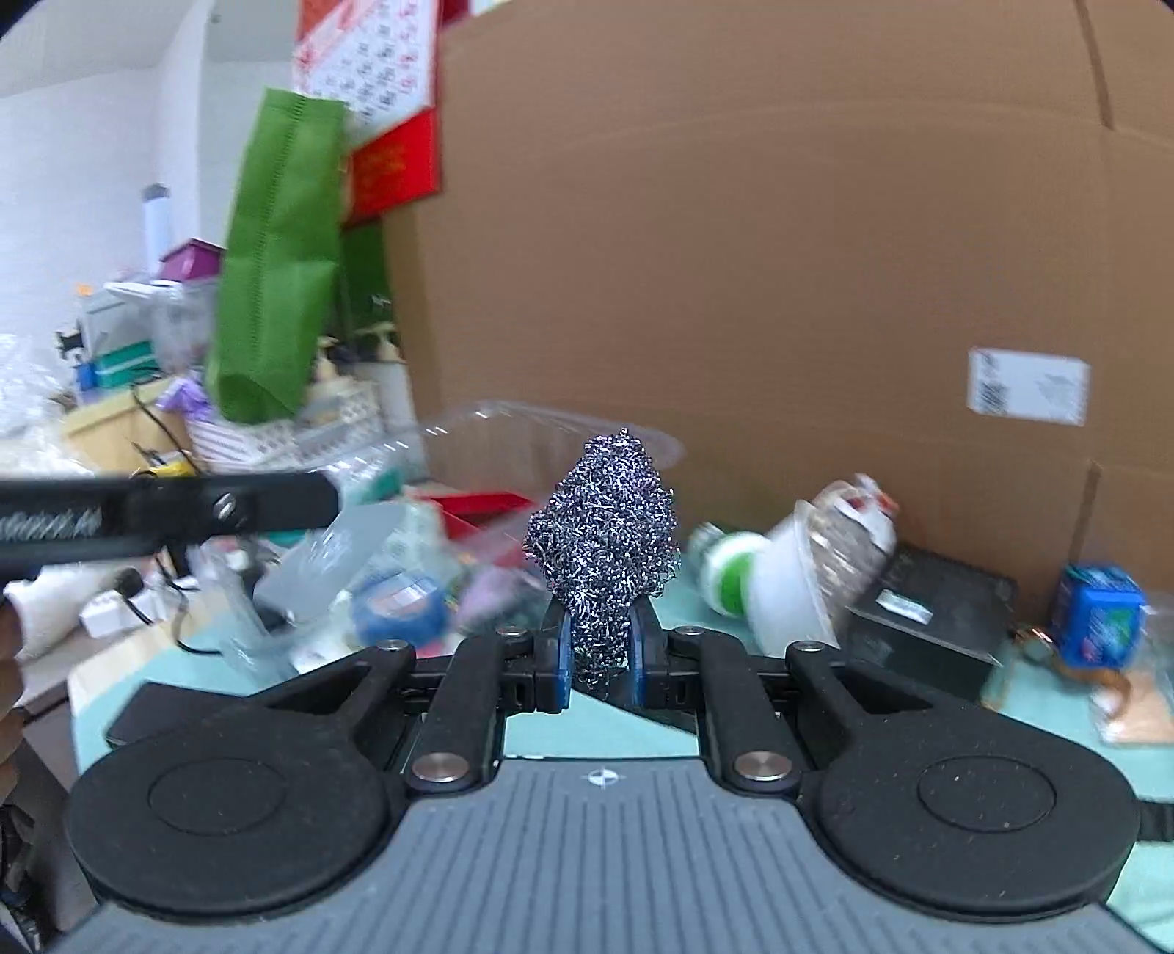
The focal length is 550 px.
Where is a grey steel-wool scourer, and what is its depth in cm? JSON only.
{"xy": [602, 529], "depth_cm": 14.7}
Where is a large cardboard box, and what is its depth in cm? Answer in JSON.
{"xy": [771, 293], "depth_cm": 34.6}
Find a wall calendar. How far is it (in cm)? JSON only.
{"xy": [366, 62], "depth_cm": 46.9}
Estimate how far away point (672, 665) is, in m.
0.095
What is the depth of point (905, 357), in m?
0.309
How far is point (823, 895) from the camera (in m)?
0.036
